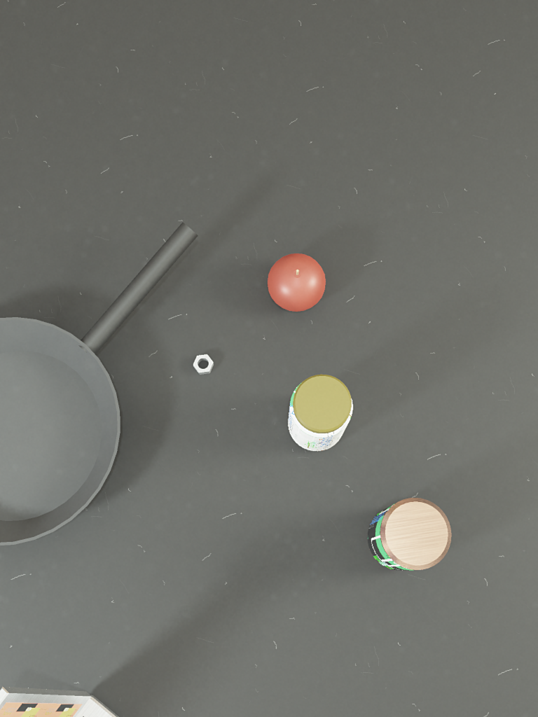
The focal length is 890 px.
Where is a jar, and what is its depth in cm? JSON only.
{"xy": [319, 412], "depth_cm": 84.8}
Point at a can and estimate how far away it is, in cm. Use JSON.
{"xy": [410, 535], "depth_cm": 82.3}
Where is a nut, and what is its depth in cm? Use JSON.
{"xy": [202, 358], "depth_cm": 98.2}
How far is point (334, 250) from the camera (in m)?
1.018
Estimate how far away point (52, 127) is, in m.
1.055
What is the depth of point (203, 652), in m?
0.916
